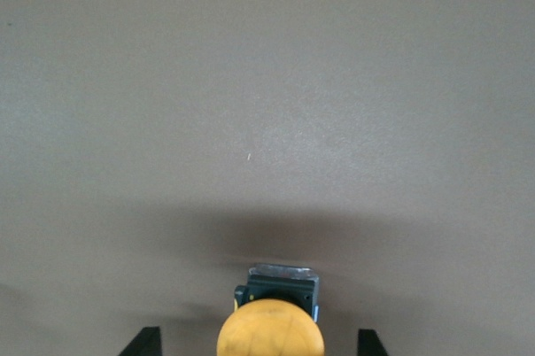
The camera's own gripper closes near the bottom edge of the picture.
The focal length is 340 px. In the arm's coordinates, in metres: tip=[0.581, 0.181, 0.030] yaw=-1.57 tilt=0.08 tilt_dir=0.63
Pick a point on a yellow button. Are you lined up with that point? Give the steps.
Yellow button: at (270, 350)
Going straight down, the gripper lands at: (263, 338)
Gap right in the picture ≈ 0.007 m
Gap up in the picture ≈ 0.013 m, after correcting for the viewing angle (in raw pixels, the point is below the landing spot)
Picture right, in the arm's axes = (cos(yaw), sin(yaw)) = (cos(-1.57), sin(-1.57)) = (0.001, -1.000)
Picture up, in the arm's axes = (-sin(yaw), cos(yaw)) = (1.000, 0.001)
Move = gap right * picture right + gap up * picture up = 0.007 * (0.001, -1.000) + 0.013 * (1.000, 0.001) = (0.013, -0.007) m
New position = tip + move = (0.581, 0.181) + (0.013, -0.007) = (0.594, 0.174) m
Length of the move = sqrt(0.013^2 + (-0.007)^2) = 0.015 m
Lined up (within 0.02 m)? 0.015 < 0.02, so yes
